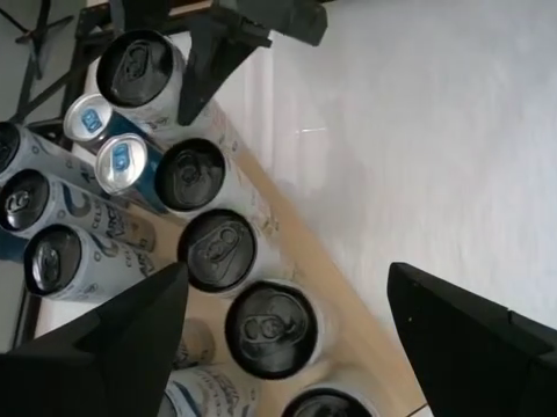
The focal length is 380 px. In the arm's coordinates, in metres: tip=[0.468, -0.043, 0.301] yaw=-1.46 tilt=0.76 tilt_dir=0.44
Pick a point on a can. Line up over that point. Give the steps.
Can: at (80, 266)
Where the gripper would land: (348, 328)
Offset right in the picture: about -0.169 m
Offset up in the picture: about 0.036 m
Picture right, in the arm's axes = (cos(yaw), sin(yaw)) = (cos(-1.46), sin(-1.46)) = (0.111, -0.994)
Picture up, in the arm's axes = (-sin(yaw), cos(yaw)) = (0.994, 0.111)
Move = offset right * picture right + offset up * picture up = -0.169 * (0.111, -0.994) + 0.036 * (0.994, 0.111) = (0.017, 0.172) m
Goal = tip + move = (0.468, -0.043) + (0.017, 0.172) = (0.485, 0.129) m
Distance to move = sqrt(0.017^2 + 0.172^2) = 0.173 m
Lined up already (within 0.02 m)? 0.173 >= 0.02, so no
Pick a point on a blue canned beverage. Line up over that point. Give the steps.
Blue canned beverage: at (129, 156)
Where the gripper would land: (348, 328)
Offset right in the picture: about -0.153 m
Offset up in the picture: about 0.130 m
Picture right, in the arm's axes = (cos(yaw), sin(yaw)) = (cos(-1.46), sin(-1.46)) = (0.111, -0.994)
Picture up, in the arm's axes = (-sin(yaw), cos(yaw)) = (0.994, 0.111)
Move = offset right * picture right + offset up * picture up = -0.153 * (0.111, -0.994) + 0.130 * (0.994, 0.111) = (0.112, 0.167) m
Goal = tip + move = (0.468, -0.043) + (0.112, 0.167) = (0.580, 0.124) m
Distance to move = sqrt(0.112^2 + 0.167^2) = 0.201 m
Lined up already (within 0.02 m)? 0.201 >= 0.02, so no
